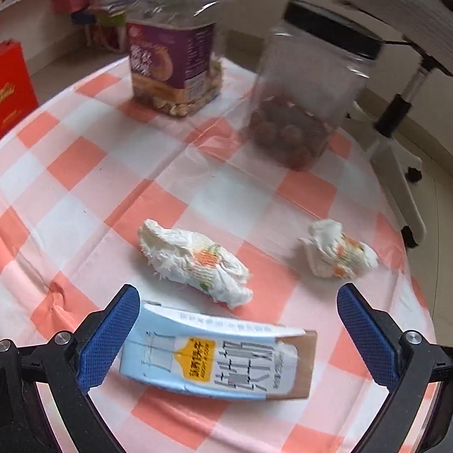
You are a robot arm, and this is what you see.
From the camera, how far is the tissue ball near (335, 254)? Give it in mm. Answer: About 176 millimetres.
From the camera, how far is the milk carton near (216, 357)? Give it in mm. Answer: About 127 millimetres.
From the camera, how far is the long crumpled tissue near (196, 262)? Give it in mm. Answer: About 161 millimetres.
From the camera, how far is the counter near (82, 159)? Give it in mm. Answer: About 211 millimetres.
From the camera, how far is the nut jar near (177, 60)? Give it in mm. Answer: About 192 millimetres.
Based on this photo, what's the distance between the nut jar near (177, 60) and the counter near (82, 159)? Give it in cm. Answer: About 13.8 centimetres.
